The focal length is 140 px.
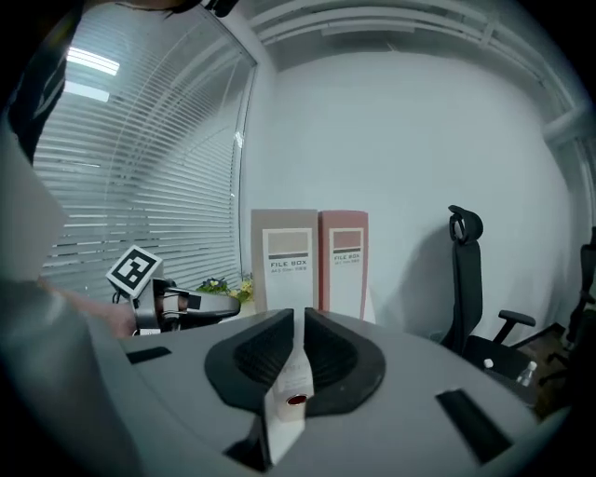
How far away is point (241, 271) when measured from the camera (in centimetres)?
68.0

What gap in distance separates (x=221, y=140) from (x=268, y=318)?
2.736 ft

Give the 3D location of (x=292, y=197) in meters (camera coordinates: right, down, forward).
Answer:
(-0.043, -0.256, 0.869)

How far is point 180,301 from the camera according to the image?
138 millimetres

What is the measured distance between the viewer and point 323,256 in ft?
0.44

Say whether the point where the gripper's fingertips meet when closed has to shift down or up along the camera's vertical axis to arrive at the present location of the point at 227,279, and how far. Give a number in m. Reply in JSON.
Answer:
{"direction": "down", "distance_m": 0.145}

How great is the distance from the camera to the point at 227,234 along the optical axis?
657mm

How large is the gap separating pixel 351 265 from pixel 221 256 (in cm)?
63.3

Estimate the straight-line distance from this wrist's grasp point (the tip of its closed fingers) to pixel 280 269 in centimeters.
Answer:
3.0

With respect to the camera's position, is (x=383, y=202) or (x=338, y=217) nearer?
(x=338, y=217)

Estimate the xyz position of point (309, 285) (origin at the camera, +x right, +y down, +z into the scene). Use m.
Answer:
(0.009, 0.043, 0.123)

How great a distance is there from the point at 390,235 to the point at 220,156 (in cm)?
98.0

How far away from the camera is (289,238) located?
0.12 meters

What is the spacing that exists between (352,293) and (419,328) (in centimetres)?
98.3

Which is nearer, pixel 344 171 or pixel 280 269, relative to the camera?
pixel 280 269

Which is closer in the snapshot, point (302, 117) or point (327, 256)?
point (327, 256)

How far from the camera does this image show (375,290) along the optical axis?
0.72 m

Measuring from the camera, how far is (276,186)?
904 millimetres

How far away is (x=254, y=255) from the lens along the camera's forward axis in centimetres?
11.1

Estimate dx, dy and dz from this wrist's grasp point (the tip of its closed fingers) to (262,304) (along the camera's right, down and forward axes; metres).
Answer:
(-0.028, 0.009, 0.016)

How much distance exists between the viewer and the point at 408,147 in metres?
0.61

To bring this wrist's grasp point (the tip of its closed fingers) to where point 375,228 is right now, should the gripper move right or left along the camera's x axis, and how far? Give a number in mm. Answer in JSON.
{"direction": "right", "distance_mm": 425}

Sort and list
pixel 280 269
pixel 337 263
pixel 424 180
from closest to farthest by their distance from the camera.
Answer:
pixel 280 269, pixel 337 263, pixel 424 180

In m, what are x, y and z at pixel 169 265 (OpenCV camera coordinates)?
(-0.448, 0.092, 0.381)

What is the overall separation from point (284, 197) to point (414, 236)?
809mm

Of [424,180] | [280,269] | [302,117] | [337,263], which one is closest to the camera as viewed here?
[280,269]

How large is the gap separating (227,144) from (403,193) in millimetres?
992
